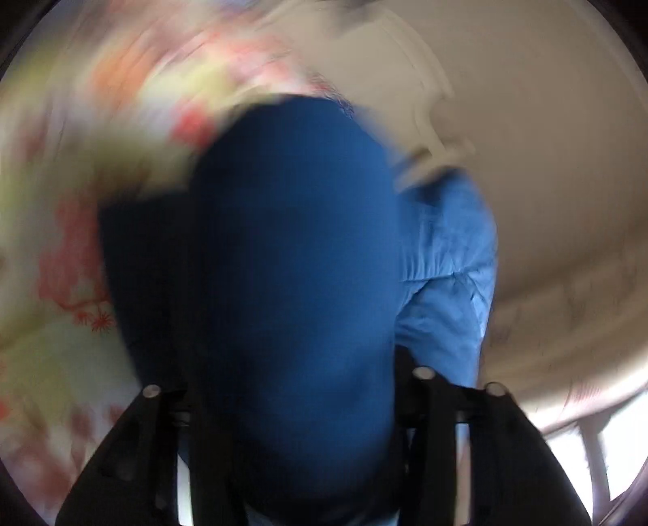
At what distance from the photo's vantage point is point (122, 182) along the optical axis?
13.4cm

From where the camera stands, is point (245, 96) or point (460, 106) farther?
point (460, 106)

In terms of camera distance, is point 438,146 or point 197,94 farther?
point 438,146

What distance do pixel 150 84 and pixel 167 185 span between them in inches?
5.64

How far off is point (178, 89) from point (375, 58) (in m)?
1.221

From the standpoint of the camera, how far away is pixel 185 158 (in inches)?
7.87

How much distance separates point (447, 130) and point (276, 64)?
2.922 ft

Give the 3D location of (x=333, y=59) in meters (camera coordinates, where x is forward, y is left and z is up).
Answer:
(1.016, -0.056, 1.129)

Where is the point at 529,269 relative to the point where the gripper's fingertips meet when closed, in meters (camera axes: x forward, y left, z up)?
(0.791, -1.015, 0.022)

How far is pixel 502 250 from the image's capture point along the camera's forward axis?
0.976 m

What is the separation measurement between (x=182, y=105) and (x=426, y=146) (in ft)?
3.496

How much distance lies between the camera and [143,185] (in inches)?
5.93

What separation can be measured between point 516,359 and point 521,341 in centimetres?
12.3

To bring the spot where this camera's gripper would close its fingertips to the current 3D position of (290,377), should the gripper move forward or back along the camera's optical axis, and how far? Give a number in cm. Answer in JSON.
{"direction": "back", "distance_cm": 6.6}

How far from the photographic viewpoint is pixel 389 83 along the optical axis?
0.962 meters

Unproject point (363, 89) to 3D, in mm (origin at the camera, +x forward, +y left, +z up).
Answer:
(1016, -204, 893)

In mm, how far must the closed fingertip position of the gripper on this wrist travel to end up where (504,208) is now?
1206

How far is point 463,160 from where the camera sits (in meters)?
0.955

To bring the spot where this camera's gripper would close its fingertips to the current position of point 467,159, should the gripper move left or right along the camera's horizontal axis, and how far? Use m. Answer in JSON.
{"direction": "right", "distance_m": 0.668}

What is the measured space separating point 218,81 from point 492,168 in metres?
1.156

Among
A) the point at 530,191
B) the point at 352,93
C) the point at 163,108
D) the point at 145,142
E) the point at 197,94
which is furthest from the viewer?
the point at 352,93

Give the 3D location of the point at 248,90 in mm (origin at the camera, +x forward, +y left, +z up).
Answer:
(308, 117, 278)

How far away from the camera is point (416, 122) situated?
3.218ft

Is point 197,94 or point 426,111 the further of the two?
point 426,111

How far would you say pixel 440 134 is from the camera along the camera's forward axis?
37.98 inches

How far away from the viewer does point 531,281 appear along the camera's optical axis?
0.925 metres

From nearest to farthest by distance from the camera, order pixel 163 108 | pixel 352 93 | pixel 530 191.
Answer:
pixel 163 108 → pixel 530 191 → pixel 352 93
